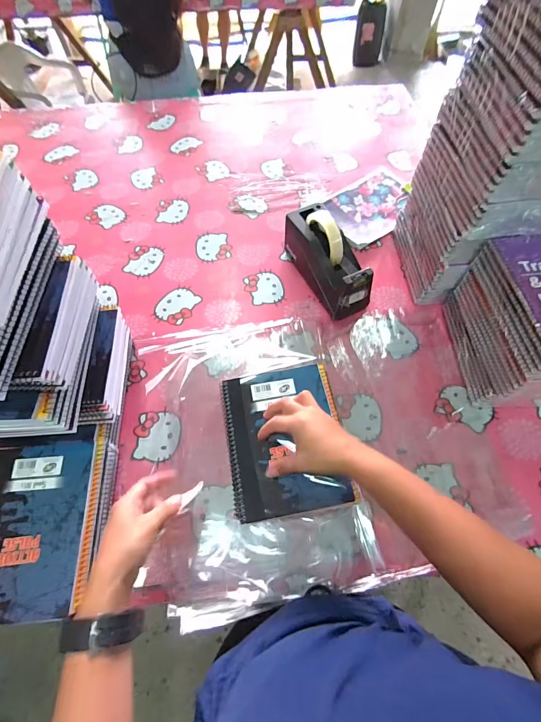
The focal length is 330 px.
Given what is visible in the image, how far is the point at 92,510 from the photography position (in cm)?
42.9

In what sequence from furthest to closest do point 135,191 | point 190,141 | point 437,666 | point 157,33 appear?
point 157,33 → point 190,141 → point 135,191 → point 437,666

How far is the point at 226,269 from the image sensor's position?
67.3 cm

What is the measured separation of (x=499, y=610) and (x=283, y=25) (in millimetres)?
2235

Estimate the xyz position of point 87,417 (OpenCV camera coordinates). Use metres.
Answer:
(-0.238, 0.073, 0.434)

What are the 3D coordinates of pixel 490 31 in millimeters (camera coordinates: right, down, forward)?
(253, -378, 383)

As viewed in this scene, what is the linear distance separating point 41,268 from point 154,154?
0.661 m

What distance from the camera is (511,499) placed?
1.526 ft

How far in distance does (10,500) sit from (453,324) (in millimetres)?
710

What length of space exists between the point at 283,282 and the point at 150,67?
4.115ft

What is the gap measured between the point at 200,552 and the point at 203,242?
1.877 ft

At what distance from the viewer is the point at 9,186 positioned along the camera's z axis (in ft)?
0.988

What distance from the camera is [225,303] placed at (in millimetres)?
636

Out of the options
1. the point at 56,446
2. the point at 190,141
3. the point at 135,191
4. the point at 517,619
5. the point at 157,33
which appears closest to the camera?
the point at 517,619

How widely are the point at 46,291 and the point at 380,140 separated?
894mm

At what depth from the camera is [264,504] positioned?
41.9 cm

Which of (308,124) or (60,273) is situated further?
(308,124)

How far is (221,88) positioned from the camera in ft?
6.318

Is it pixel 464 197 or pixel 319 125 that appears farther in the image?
pixel 319 125

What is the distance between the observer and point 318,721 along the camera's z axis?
18.7 cm

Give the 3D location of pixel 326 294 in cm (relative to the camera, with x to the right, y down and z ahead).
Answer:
(10.0, -11.9, 60.0)

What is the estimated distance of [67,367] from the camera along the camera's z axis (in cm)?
37.9
